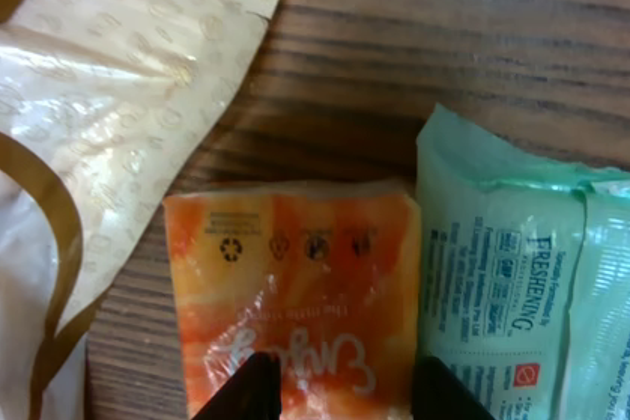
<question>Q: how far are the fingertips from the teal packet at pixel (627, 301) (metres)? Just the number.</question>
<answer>0.053</answer>
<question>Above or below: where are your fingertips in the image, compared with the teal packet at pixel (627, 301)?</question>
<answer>below</answer>
